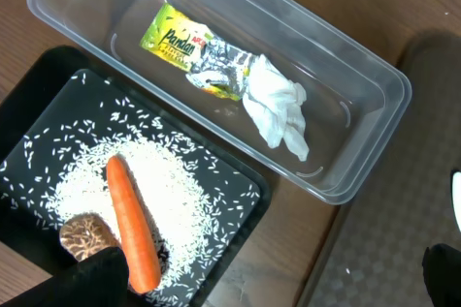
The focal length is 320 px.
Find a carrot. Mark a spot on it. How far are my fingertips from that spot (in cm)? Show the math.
Where the fingertips would meet: pixel (274, 261), depth ≈ 9.5 cm
Carrot: pixel (137, 242), depth ≈ 31.2 cm
Forward = object depth − fingertip depth = 31.2 − 9.5 = 21.7 cm
Right of the fingertips ≈ -13.8 cm
Down from the fingertips ≈ 5.8 cm
Total distance = √(forward² + right² + down²) = √(21.7² + (-13.8)² + 5.8²) = 26.4 cm
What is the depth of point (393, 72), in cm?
27.5
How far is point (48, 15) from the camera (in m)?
0.261
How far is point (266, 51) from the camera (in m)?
0.367
